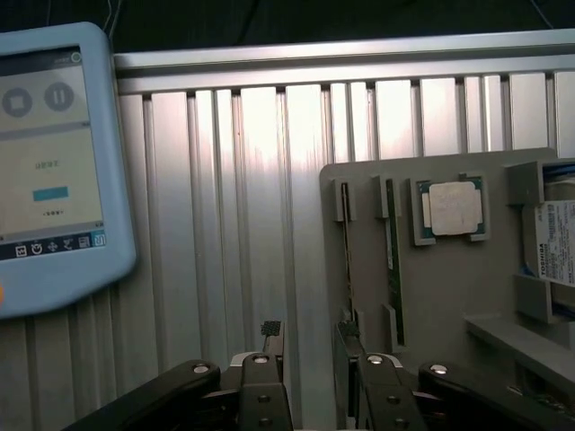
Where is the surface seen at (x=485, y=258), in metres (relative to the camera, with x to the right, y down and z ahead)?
(0.173, 0.033, 0.305)

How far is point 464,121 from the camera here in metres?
0.315

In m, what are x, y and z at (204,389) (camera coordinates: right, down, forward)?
(-0.021, 0.044, 0.090)

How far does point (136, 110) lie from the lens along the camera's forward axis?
1.034 ft

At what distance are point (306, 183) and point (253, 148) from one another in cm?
5.7

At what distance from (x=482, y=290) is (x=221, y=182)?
0.247 m

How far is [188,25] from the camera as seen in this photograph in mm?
1139

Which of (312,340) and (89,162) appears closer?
(89,162)

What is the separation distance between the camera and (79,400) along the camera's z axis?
0.318 meters

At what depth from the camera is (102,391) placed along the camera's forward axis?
0.318 metres

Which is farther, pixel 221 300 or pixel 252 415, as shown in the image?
pixel 221 300

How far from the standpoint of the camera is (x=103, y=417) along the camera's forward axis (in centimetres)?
7.5

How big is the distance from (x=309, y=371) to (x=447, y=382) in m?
0.240

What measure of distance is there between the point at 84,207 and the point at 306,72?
0.221 meters

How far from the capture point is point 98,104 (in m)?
0.284

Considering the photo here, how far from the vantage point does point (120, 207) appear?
28.3 centimetres

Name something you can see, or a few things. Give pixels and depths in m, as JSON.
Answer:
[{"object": "counter", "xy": [225, 225], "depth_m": 0.316}, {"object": "grey holder", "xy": [450, 306], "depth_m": 0.306}]

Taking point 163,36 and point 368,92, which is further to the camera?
point 163,36
